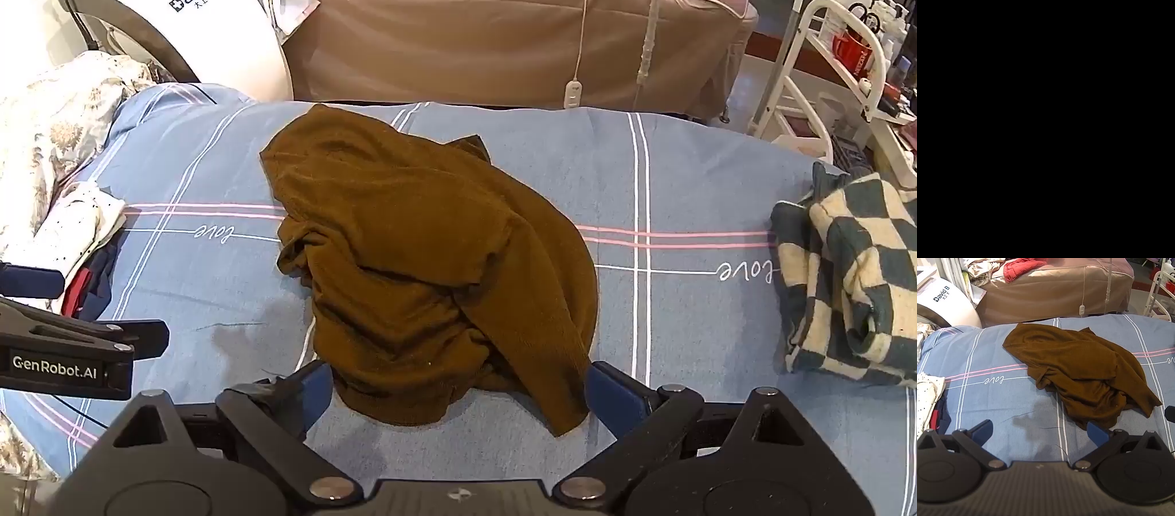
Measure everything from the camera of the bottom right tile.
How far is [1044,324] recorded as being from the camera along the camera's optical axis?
499 mm

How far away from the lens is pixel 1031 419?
36.6 centimetres

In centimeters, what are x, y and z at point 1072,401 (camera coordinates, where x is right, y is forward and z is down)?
(6.2, 34.0, 3.4)

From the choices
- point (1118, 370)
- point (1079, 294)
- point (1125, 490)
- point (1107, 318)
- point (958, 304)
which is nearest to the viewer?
point (1125, 490)

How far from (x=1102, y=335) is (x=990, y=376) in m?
0.388

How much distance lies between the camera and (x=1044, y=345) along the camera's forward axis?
44.2cm

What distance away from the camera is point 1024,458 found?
0.325 m

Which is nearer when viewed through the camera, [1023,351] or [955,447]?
[955,447]

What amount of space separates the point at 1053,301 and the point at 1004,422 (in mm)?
1019

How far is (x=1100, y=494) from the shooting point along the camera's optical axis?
0.041 m

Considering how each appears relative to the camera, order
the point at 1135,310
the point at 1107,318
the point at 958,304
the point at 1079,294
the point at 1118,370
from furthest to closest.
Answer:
the point at 1135,310
the point at 1079,294
the point at 958,304
the point at 1107,318
the point at 1118,370

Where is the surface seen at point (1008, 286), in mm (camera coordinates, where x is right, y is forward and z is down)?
(-264, 874, -743)

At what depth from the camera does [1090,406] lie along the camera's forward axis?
1.121ft

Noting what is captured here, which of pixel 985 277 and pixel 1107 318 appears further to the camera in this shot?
pixel 985 277

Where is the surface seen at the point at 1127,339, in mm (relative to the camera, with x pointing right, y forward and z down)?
(278, 426, -158)

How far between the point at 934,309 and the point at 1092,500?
35.61 inches

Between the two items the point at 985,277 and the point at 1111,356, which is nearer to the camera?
the point at 1111,356

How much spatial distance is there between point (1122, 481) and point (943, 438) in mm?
103

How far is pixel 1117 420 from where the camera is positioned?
0.334m

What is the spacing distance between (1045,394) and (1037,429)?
9.5cm

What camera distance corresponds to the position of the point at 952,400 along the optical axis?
16.34 inches

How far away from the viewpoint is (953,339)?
53.3cm

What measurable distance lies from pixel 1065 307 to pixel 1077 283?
250mm
